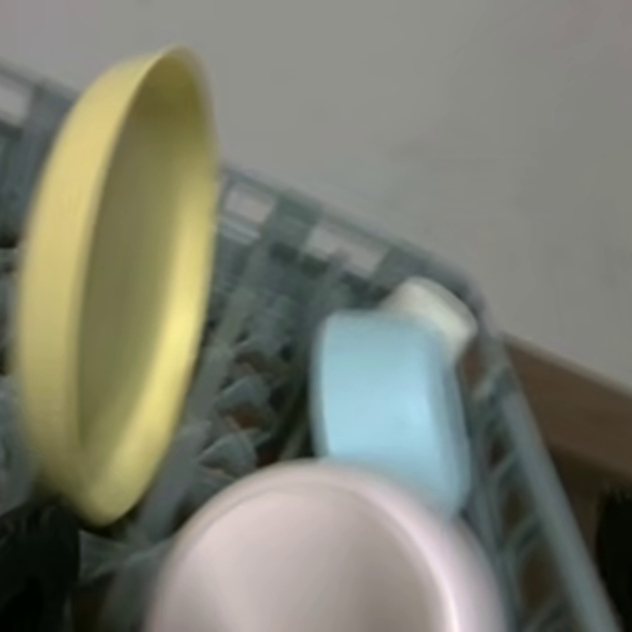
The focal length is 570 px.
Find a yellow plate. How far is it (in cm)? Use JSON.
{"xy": [118, 246], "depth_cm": 24.2}
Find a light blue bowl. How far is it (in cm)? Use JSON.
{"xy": [387, 406], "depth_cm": 23.9}
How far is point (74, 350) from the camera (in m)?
0.16
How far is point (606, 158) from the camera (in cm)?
56.8
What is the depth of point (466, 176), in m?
0.58
